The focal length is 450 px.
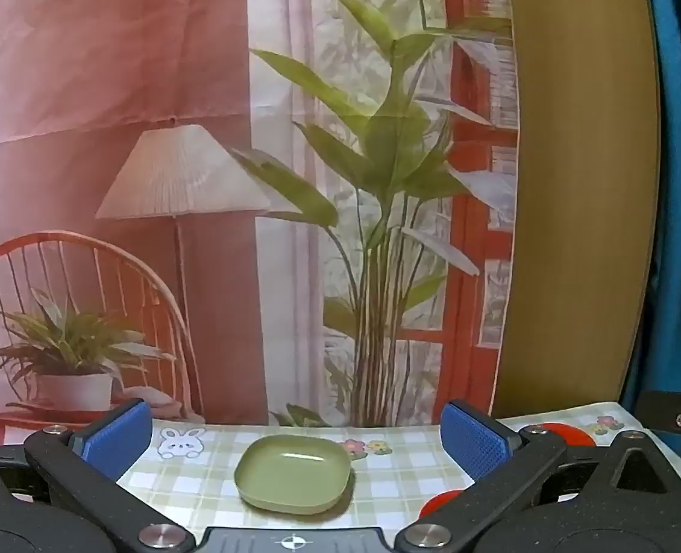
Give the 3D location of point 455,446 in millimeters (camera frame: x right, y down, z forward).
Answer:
(36, 50, 125)

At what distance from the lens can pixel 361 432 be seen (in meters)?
0.692

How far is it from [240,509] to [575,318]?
632 mm

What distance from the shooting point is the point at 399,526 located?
48.1 centimetres

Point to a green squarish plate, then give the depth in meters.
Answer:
(293, 473), 0.572 meters

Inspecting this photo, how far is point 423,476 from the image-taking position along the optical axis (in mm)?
576

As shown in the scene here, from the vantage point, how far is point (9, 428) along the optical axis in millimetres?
656

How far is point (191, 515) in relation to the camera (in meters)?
0.478

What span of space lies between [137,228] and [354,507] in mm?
476

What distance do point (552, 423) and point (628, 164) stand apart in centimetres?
46.3

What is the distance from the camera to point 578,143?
0.636 meters

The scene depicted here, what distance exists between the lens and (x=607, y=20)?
0.570 metres

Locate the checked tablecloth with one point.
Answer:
(195, 476)

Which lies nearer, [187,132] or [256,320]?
[187,132]

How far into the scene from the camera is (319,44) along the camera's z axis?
536mm

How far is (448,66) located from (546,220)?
28.9cm

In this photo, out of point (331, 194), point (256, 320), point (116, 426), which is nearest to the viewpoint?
point (116, 426)

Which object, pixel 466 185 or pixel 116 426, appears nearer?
pixel 116 426

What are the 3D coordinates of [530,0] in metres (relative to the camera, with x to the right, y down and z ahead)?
(0.315, -0.438, 0.568)
